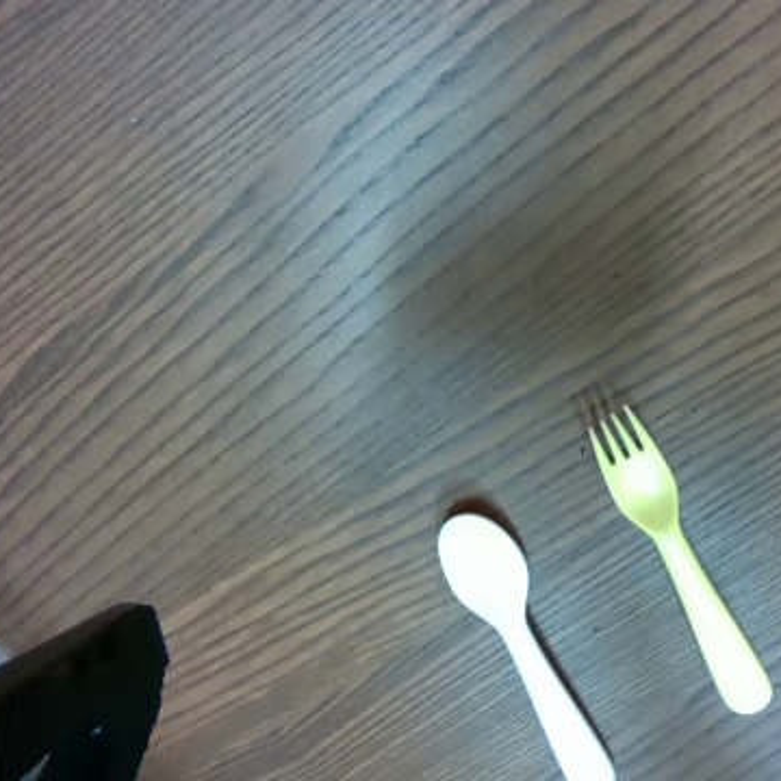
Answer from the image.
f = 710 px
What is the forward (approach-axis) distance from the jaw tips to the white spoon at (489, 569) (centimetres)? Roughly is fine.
The white spoon at (489, 569) is 16 cm ahead.
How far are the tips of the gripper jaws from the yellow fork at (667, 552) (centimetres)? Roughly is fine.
About 21 cm.
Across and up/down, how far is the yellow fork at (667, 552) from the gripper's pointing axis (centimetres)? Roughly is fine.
You'd move 7 cm to the right and 11 cm down.
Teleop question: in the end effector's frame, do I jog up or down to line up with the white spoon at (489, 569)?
In the gripper's frame, pointing straight at the white spoon at (489, 569) requires the gripper to move down.
